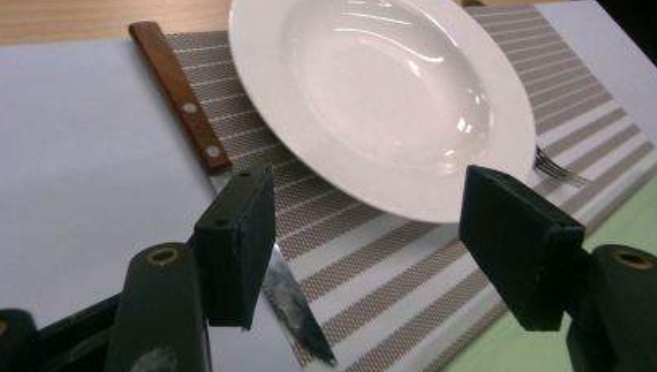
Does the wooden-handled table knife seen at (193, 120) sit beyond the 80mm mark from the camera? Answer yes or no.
Yes

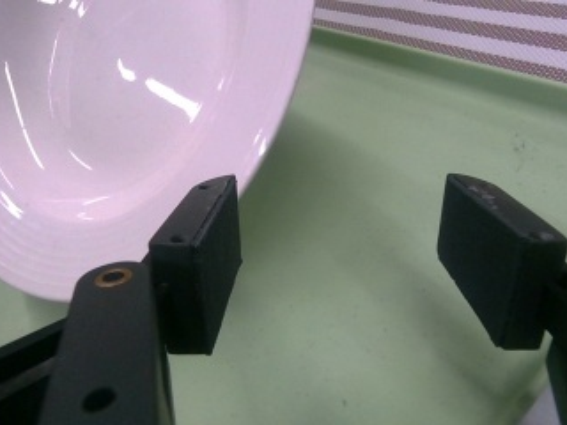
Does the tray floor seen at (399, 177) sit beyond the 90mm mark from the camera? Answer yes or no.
Yes

